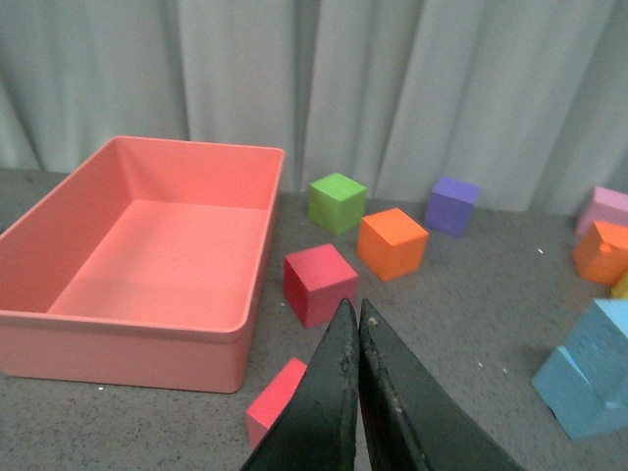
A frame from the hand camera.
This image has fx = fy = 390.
Operator: If you stretched a string from the point at (611,76) straight to the red cube at (274,404), how long would it be? [centimetres]
Robot: 62.8 cm.
Operator: I'd like to know which is nearer the camera: the point at (313,116) or the red cube at (274,404).
Robot: The red cube at (274,404).
Operator: Report the depth value at the point at (104,309). [centimetres]
Robot: 42.6 cm.
Operator: Estimate the distance between the camera and the point at (332,353). [centimetres]
Robot: 7.6 cm.
Operator: How much is the distance from the point at (313,116) to the point at (148,226)? [centimetres]
Robot: 28.5 cm.
Operator: what's the gap in depth from the point at (148,226) to the point at (419,204)
[centimetres]
Robot: 10.7 cm.
